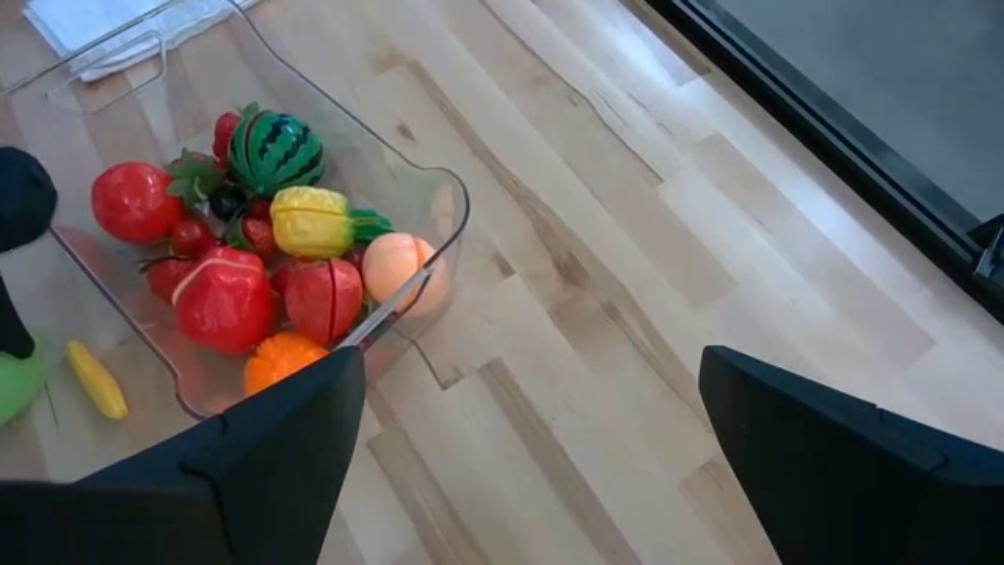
Vertical direction of the red strawberry near (165, 272) from the striped melon in the frame: down
To bring the produce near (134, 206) to the horizontal middle of the image, push it to the right.
To sit at the horizontal centre of the frame, the striped melon should move right.
